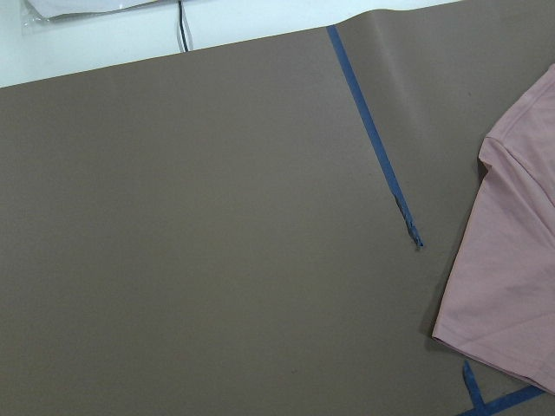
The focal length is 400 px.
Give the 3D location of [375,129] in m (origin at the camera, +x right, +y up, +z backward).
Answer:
(0.098, 0.081, -0.406)

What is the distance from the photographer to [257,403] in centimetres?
32.7

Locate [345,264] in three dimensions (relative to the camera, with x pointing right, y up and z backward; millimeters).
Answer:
(61, -49, -365)

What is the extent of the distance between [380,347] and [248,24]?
16.89 inches

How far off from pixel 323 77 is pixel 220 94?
107mm

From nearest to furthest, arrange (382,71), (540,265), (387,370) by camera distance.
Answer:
(387,370) → (540,265) → (382,71)

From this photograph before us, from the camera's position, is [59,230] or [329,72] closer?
[59,230]

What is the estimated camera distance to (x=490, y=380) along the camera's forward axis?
13.72 inches

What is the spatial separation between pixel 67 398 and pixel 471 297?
13.85 inches

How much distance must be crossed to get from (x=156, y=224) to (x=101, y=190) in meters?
0.060

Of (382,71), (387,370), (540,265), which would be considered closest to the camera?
(387,370)

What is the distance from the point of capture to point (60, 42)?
1.623 ft

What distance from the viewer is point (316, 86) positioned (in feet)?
1.356

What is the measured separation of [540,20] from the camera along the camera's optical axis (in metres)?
0.467

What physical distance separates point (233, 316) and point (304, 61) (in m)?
0.265

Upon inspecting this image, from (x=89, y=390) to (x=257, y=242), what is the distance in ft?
0.586

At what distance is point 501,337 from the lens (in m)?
0.359

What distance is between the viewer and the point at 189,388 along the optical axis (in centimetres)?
32.5

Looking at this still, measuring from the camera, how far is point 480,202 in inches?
15.54

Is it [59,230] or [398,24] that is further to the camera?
[398,24]

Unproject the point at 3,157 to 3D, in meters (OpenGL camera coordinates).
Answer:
(-0.248, 0.048, -0.363)

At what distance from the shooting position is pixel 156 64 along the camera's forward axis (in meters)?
0.403
